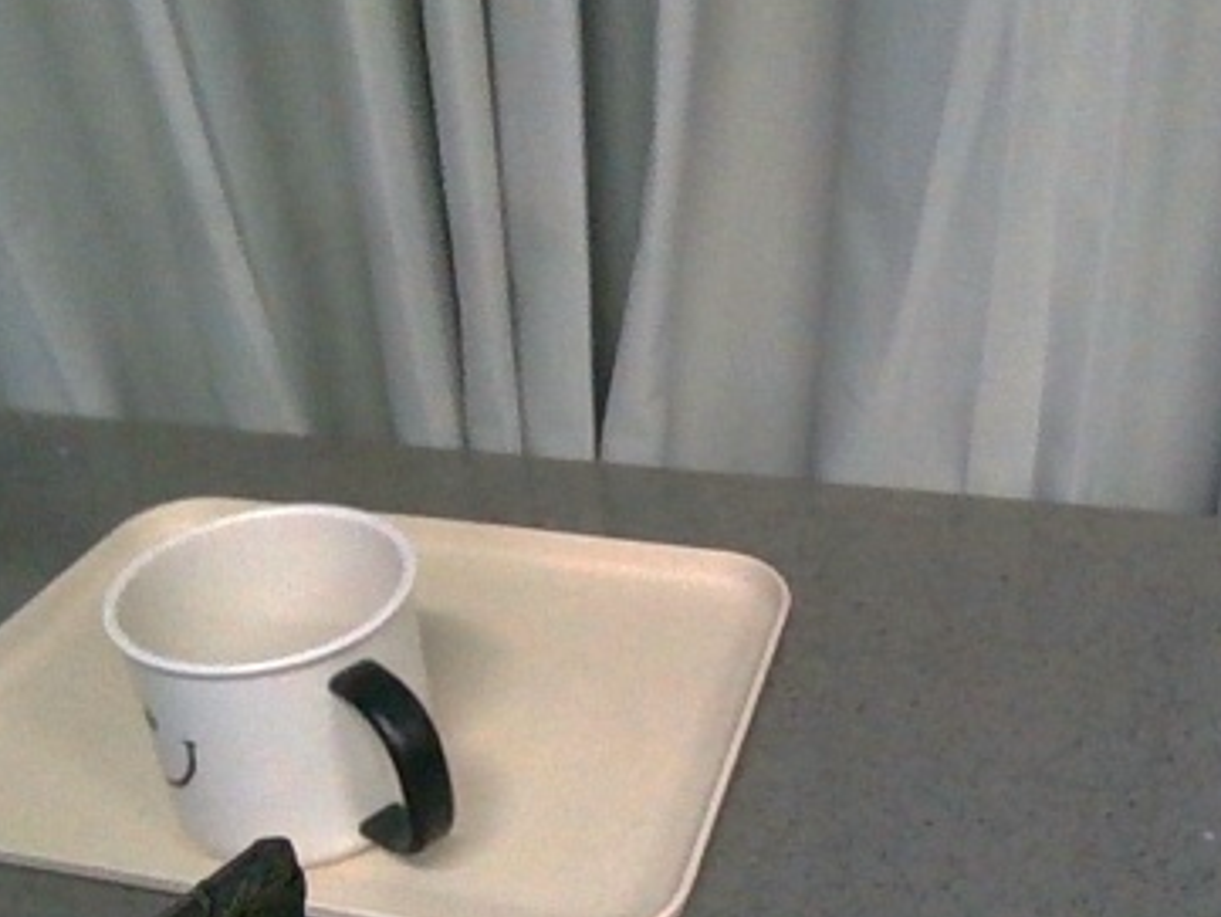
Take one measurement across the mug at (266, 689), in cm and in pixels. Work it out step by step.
Actual span ≈ 8.4 cm
Opposite edges: (145, 709), (425, 665)
Span in pixels = √((425 - 145)² + (709 - 665)²) = 283 px
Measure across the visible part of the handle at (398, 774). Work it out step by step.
Actual span ≈ 6.0 cm
Opposite edges: (374, 661), (415, 850)
Span in pixels = √((415 - 374)² + (850 - 661)²) = 193 px
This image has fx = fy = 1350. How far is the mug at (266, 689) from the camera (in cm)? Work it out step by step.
Depth = focal length · actual span / span in pixels = 1350 · 8.4 / 283 = 40.1 cm
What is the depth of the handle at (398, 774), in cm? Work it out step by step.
Depth = focal length · actual span / span in pixels = 1350 · 6.0 / 193 = 42.0 cm
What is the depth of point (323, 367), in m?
0.709
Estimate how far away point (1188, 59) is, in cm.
53.2
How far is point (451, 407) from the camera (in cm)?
69.0
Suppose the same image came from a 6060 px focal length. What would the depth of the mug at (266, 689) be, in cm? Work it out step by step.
Depth = focal length · actual span / span in pixels = 6060 · 8.4 / 283 = 179.9 cm
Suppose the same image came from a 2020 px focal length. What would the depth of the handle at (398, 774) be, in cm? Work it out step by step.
Depth = focal length · actual span / span in pixels = 2020 · 6.0 / 193 = 62.8 cm
